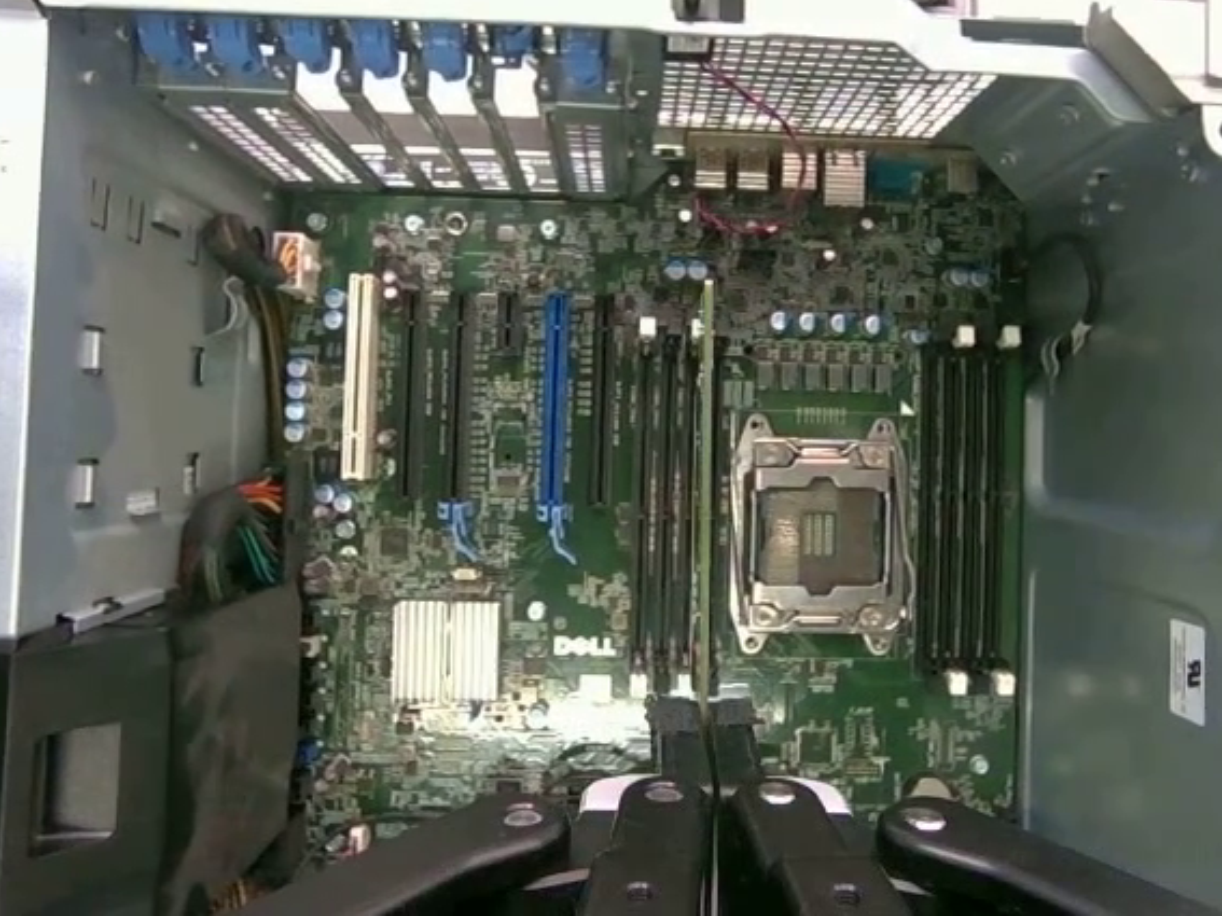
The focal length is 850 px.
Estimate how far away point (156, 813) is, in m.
0.240
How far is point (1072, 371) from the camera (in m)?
0.342
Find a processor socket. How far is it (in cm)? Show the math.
Location: (817, 554)
Opposite edges: (819, 631), (822, 439)
Apparent size = √((822 − 819)² + (631 − 439)²) = 192 px
Real size ≈ 8.2 cm
Depth = focal length × real size / apparent size = 850 × 8.2 / 192 = 36.3 cm
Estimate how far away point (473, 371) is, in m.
0.365
